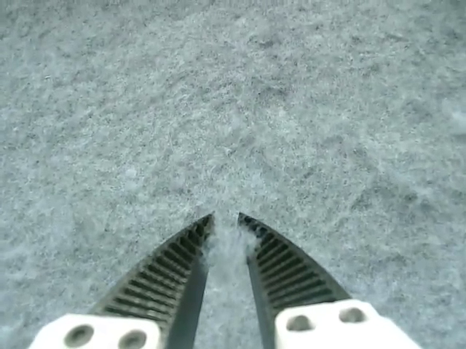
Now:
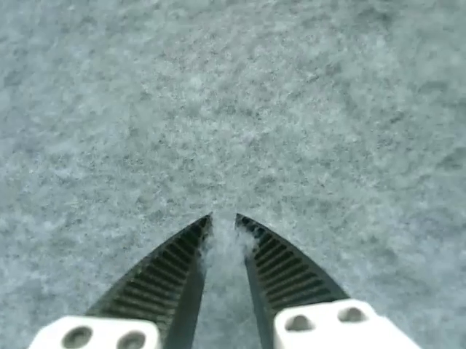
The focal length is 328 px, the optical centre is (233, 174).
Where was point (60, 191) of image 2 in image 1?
[17, 293]
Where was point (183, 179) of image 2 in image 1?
[130, 262]
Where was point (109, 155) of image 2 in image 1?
[60, 251]
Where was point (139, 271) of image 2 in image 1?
on the gripper
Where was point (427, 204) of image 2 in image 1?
[350, 244]
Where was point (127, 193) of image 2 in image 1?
[79, 285]
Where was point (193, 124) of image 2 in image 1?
[135, 209]
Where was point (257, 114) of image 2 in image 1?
[190, 190]
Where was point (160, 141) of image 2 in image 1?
[106, 229]
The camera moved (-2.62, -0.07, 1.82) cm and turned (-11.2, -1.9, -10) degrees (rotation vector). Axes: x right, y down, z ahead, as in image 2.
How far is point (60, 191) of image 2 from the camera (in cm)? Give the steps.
Same point in image 1: (17, 293)
Lens distortion: small
With the camera's turn undone = (17, 293) rotated by (11.2, 1.9, 10) degrees = (29, 188)
Parallax in x = 29 − 60 = -31 px
Pixels from centre = 29 − 233 = -204 px
Depth = (focal length × move right − pixels from centre × move ahead) ÷ parallax = (328 × (-2.62) − (-204) × 1.82) ÷ (-31) = (-859.36 − (-371.28)) ÷ (-31) = -488.08 ÷ (-31) = 15.7 cm
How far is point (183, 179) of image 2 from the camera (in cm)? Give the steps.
Same point in image 1: (130, 262)
Lens distortion: small
With the camera's turn undone = (130, 262) rotated by (11.2, 1.9, 10) degrees = (137, 178)
Parallax in x = 137 − 183 = -46 px
Pixels from centre = 137 − 233 = -96 px
Depth = (focal length × move right − pixels from centre × move ahead) ÷ parallax = (328 × (-2.62) − (-96) × 1.82) ÷ (-46) = (-859.36 − (-174.72)) ÷ (-46) = -684.64 ÷ (-46) = 14.9 cm
